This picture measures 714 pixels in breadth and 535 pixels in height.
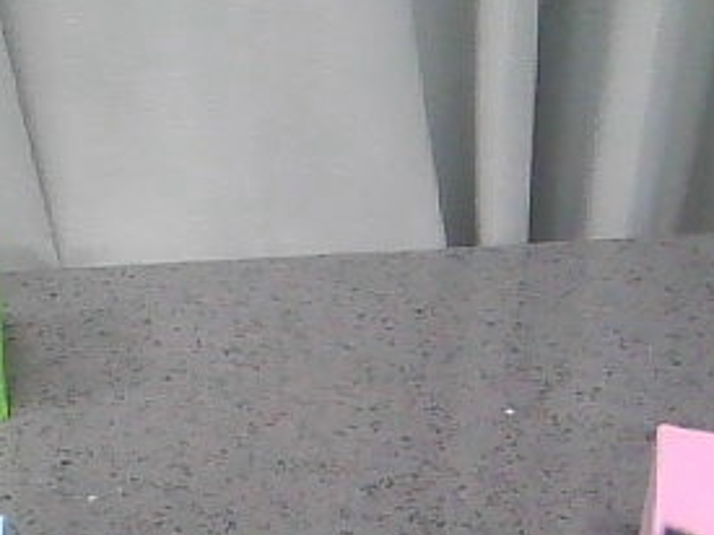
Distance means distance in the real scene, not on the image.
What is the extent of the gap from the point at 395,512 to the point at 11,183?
0.26m

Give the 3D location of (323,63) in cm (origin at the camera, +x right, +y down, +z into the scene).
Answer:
(-1.6, -9.5, 60.2)

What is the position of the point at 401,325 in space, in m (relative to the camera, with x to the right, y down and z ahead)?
(0.020, 0.027, 0.588)

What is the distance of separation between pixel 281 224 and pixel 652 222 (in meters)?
0.20

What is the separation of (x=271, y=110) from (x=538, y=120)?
14.5 centimetres

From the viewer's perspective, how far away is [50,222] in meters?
0.63

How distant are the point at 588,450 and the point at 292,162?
209 millimetres

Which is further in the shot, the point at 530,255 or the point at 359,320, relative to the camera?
the point at 530,255

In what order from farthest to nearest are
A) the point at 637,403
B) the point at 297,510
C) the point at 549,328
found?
the point at 549,328 > the point at 637,403 > the point at 297,510

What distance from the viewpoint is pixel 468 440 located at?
51.3 centimetres

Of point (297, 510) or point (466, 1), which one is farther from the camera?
point (466, 1)

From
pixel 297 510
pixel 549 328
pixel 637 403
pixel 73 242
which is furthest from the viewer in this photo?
pixel 73 242

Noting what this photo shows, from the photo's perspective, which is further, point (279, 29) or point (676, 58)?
point (676, 58)

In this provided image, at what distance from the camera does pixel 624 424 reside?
0.52 metres

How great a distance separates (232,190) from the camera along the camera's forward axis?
63.1cm

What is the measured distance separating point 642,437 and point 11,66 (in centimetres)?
32.6

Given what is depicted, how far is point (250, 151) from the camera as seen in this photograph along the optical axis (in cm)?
62.1

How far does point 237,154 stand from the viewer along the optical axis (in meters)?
0.62

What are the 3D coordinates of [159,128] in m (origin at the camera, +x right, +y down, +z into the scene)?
(-0.096, -0.067, 0.616)

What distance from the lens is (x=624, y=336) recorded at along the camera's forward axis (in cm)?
57.9

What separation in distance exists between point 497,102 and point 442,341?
127mm

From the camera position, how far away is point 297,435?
0.52 m

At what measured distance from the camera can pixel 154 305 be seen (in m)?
0.60
